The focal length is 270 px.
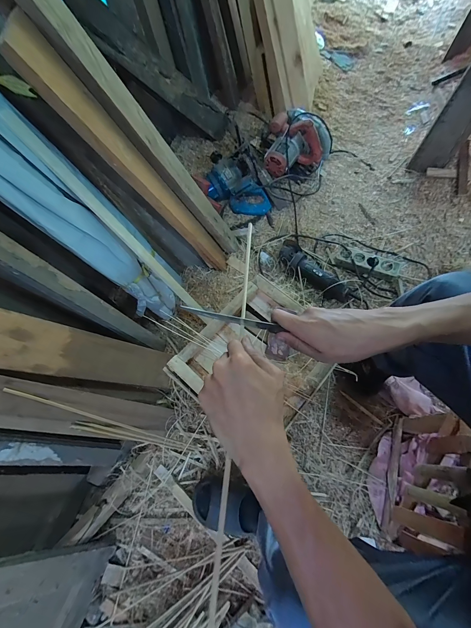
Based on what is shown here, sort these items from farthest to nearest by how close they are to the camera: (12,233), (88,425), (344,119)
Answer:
(344,119) → (12,233) → (88,425)

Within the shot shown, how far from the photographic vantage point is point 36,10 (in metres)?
0.428

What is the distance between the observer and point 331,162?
1.134 metres

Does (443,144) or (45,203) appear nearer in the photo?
(45,203)

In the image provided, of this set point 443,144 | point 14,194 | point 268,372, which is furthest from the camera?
point 443,144

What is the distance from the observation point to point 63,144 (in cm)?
55.8

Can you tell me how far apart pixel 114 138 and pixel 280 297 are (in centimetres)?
48.2

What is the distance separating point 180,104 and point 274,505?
50.00 inches

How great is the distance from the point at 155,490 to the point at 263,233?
880 millimetres

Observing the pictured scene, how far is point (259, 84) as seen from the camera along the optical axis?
114.2 centimetres

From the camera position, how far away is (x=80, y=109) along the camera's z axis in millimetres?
487

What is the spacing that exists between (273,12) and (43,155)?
0.915m

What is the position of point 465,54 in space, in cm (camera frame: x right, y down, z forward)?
(110.8, -124.9, 131.1)

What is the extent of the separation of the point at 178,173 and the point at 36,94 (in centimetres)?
31.8

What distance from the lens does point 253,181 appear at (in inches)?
39.76

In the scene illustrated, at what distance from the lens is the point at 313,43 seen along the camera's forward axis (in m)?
1.325

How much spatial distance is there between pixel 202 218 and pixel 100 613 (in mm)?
1043

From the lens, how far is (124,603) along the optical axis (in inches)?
24.73

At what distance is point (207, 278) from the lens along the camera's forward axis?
0.928 m

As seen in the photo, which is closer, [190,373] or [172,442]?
[190,373]

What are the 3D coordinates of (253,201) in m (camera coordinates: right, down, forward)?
(0.071, -0.432, 1.042)

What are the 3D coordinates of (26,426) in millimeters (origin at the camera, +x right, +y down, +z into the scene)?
(-371, 200, 469)

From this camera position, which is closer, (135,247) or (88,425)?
(88,425)
